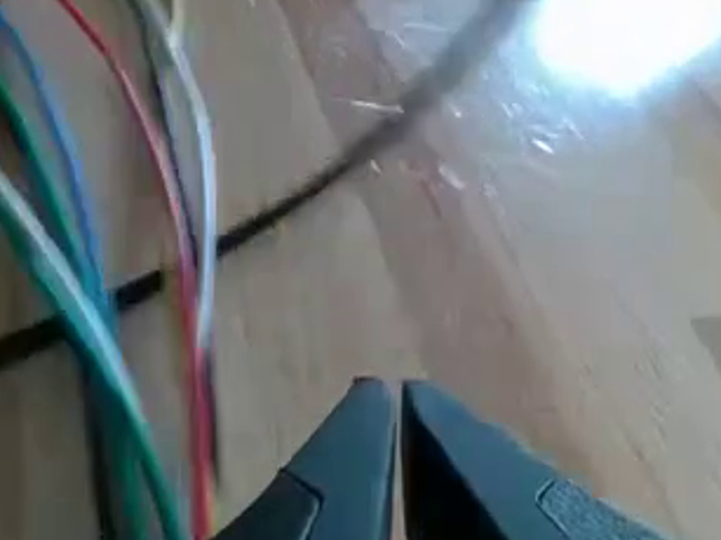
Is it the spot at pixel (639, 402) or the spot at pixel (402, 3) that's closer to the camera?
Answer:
The spot at pixel (639, 402).
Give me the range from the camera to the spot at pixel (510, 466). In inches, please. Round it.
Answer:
3 inches.
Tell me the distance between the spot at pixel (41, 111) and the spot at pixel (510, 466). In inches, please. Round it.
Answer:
5 inches.
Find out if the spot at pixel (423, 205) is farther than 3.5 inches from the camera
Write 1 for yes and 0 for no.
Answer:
1
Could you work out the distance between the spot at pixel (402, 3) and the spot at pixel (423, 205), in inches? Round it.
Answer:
4 inches.
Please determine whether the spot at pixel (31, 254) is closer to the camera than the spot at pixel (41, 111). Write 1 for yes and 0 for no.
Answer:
1
